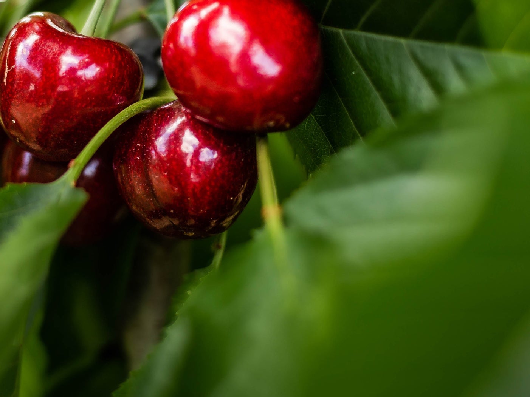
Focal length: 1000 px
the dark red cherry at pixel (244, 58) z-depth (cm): 14.3
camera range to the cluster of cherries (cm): 15.7
